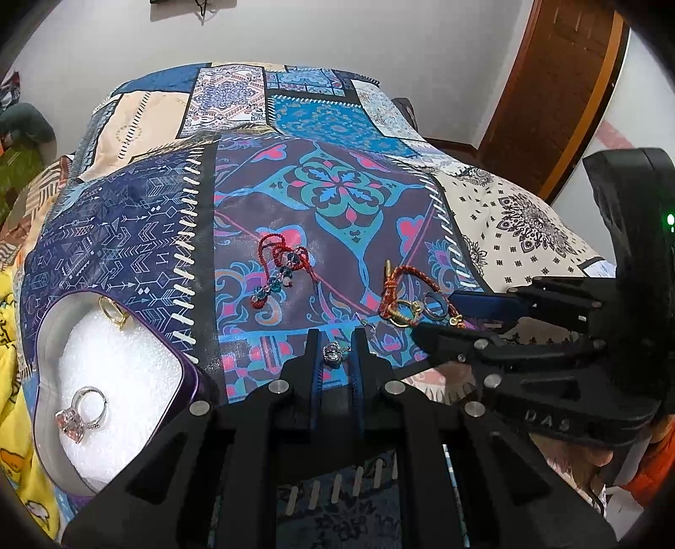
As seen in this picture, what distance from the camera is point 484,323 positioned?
0.169 meters

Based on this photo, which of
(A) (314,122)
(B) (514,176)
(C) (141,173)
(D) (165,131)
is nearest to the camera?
(C) (141,173)

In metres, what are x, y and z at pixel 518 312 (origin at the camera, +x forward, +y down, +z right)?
(0.139, 0.026, 0.117)

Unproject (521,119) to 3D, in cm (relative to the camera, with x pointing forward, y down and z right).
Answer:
(127.9, -109.9, 131.6)

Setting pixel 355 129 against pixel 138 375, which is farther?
pixel 355 129

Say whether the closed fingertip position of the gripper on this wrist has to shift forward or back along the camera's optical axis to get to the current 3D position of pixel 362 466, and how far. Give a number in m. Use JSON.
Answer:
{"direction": "back", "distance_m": 0.037}

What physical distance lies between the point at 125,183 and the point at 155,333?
155 millimetres

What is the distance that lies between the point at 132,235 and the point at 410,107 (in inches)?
62.16

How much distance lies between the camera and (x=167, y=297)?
0.123m

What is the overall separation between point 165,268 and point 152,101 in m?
0.489

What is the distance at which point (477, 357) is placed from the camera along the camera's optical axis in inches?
4.10

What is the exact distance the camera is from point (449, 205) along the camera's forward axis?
220 mm

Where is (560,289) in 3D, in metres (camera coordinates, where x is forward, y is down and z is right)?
(0.124, 0.011, 0.145)

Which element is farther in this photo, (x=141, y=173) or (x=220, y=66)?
(x=220, y=66)

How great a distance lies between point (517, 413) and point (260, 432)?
8.9cm

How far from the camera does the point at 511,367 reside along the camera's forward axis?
8.4cm

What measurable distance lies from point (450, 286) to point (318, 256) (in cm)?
10.2

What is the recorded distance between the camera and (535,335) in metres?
0.148

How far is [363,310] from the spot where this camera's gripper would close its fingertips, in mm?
30

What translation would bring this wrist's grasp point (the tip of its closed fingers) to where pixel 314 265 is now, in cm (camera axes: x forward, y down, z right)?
(2.6, -3.9, -1.4)

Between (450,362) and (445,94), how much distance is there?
190.7 cm

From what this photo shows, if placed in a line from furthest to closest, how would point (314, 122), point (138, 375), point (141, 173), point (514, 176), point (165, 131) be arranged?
point (514, 176) > point (314, 122) > point (165, 131) > point (141, 173) > point (138, 375)

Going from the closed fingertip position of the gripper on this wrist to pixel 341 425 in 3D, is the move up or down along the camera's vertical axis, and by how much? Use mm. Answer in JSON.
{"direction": "down", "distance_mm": 37}

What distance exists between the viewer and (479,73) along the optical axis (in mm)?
1244

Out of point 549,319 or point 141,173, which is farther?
point 141,173

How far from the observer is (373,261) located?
0.170 meters

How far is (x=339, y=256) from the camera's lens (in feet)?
0.537
